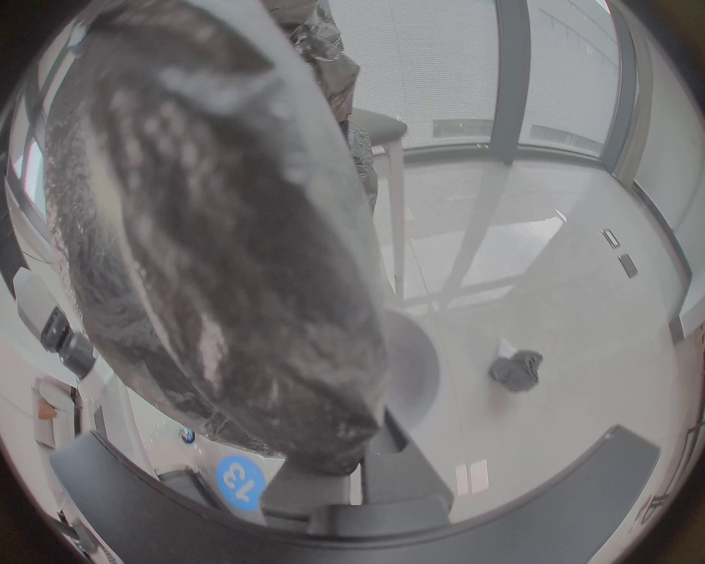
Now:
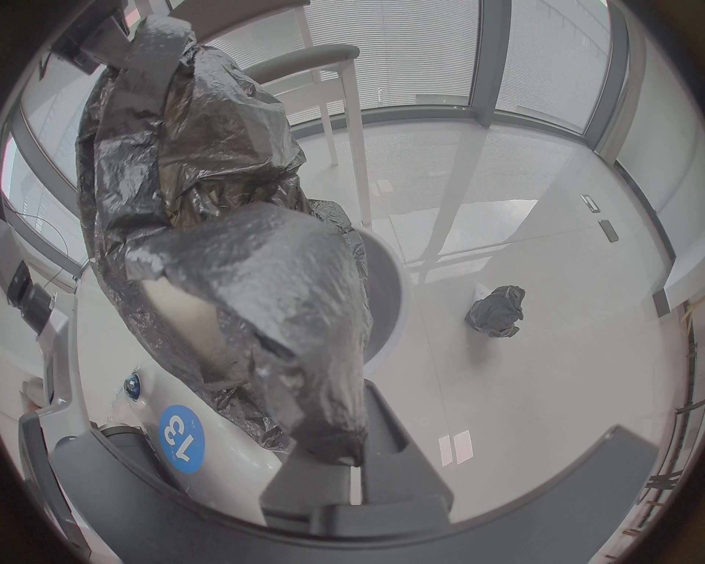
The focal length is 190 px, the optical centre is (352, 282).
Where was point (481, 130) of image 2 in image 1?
[504, 168]
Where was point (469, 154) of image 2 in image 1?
[494, 197]
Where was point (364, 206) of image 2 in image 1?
[398, 263]
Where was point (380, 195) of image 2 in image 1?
[411, 246]
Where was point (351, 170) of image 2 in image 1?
[381, 217]
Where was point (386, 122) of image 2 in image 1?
[412, 162]
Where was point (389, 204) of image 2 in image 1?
[419, 256]
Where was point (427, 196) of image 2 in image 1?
[455, 247]
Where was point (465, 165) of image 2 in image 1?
[491, 210]
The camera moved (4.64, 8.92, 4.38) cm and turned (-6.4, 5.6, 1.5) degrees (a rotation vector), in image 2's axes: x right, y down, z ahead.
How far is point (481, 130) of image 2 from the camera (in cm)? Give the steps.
Match in image 1: (504, 168)
Lens distortion: too large to triangulate
Depth ≈ 76.3 cm
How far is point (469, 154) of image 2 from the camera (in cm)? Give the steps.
Match in image 1: (494, 197)
Lens distortion: too large to triangulate
Depth ≈ 66.5 cm
